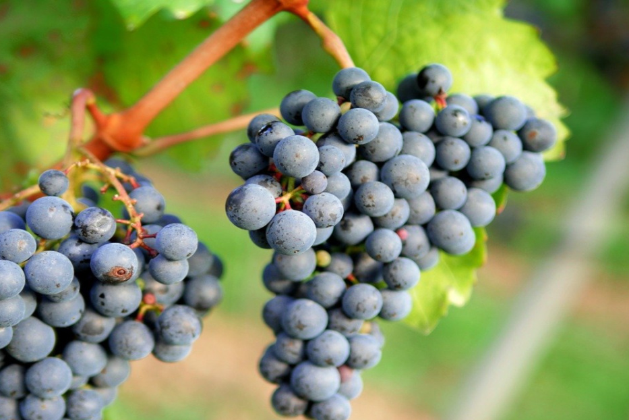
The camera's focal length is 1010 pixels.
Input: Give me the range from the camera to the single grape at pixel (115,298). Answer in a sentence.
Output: Along the camera's viewing axis, the single grape at pixel (115,298) is 26.5 centimeters out.
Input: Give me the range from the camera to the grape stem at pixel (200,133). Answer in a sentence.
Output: Along the camera's viewing axis, the grape stem at pixel (200,133) is 32.5 centimeters out.
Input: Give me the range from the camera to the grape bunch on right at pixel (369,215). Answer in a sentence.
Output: Along the camera's viewing axis, the grape bunch on right at pixel (369,215) is 27.5 centimeters out.
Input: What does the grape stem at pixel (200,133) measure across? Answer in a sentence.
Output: In reality, the grape stem at pixel (200,133) is 0.3 centimeters wide.
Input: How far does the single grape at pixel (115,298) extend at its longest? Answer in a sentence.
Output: Measured end to end, the single grape at pixel (115,298) is approximately 1.3 centimeters.
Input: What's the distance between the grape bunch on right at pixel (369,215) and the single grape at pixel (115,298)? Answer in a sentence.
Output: As the crow flies, the grape bunch on right at pixel (369,215) to the single grape at pixel (115,298) is 7.2 centimeters.
